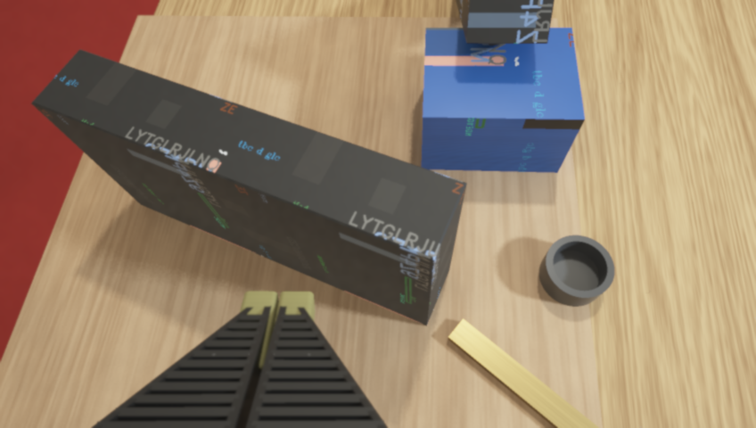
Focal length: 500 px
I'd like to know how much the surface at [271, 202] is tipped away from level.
roughly 90°

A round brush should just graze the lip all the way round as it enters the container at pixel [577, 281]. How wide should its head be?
roughly 3.0 cm

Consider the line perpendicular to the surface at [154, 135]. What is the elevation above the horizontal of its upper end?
roughly 90°

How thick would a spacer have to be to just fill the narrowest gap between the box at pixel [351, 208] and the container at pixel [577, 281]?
roughly 5.4 cm

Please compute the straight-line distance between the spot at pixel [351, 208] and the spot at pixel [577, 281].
roughly 16.1 cm

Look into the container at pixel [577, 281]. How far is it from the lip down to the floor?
roughly 1.4 cm

